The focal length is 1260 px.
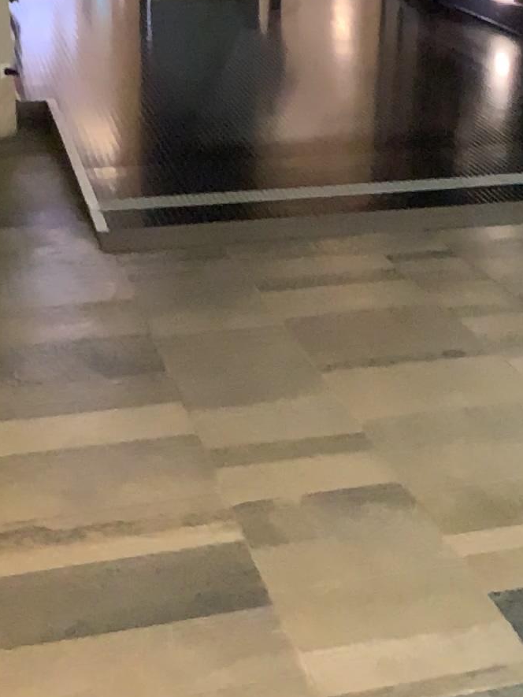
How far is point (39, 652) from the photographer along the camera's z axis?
8.60 ft

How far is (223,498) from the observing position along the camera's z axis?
3.20 meters

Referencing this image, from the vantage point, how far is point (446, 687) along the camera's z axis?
248cm

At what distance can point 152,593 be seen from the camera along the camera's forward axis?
282 centimetres

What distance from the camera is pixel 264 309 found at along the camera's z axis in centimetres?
446

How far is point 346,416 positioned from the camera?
364cm

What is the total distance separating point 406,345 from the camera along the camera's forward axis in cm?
413

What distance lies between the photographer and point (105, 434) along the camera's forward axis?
140 inches

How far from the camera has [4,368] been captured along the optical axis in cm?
396
